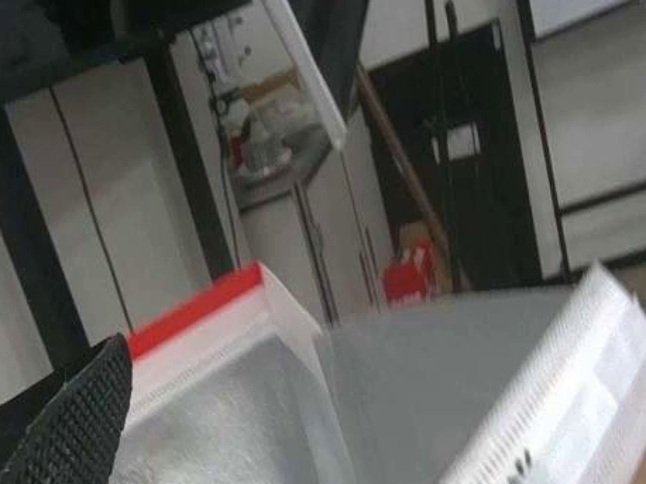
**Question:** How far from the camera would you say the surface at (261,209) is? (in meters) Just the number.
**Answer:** 1.800

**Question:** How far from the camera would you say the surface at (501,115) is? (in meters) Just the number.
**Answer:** 2.551

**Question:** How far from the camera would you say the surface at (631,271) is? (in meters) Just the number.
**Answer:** 2.556

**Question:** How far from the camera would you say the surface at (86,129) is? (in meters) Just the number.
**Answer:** 1.158

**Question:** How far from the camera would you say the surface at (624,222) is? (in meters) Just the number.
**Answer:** 2.621

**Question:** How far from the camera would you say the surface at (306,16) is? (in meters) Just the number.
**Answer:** 1.203

